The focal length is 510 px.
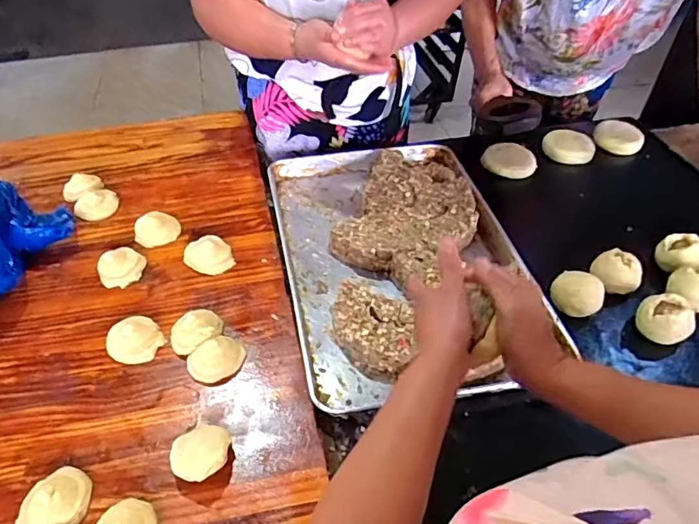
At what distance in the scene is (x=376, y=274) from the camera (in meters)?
0.949

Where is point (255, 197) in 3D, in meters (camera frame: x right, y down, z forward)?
(-0.197, -0.132, 1.034)

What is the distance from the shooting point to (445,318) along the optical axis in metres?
0.479

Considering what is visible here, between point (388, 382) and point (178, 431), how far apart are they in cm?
32.1

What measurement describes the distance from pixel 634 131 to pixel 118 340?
4.175 feet

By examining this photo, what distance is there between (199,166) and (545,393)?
0.866m

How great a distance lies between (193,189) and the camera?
1.035m

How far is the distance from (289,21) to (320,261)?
44.0 cm

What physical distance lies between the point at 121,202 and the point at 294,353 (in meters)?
0.513

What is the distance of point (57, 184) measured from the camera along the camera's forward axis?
1026 mm

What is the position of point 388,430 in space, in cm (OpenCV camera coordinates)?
(2.9, 13.4, 40.4)

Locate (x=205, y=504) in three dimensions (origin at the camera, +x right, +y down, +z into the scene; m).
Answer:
(-0.181, 0.304, 0.608)

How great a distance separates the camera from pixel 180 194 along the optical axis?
1.016 meters

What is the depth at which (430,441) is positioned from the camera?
41.0 cm

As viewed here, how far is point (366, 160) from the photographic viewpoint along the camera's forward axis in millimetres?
1144

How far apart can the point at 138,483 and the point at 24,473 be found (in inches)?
6.21

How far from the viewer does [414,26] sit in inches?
41.15

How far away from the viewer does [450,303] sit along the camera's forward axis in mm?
487

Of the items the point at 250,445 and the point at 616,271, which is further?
the point at 616,271

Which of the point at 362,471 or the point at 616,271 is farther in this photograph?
the point at 616,271

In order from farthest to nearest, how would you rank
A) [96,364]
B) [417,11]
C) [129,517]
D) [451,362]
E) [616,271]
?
[417,11] → [616,271] → [96,364] → [129,517] → [451,362]

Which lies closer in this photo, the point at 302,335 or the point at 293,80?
the point at 302,335

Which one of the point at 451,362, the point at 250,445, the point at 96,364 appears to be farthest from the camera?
the point at 96,364
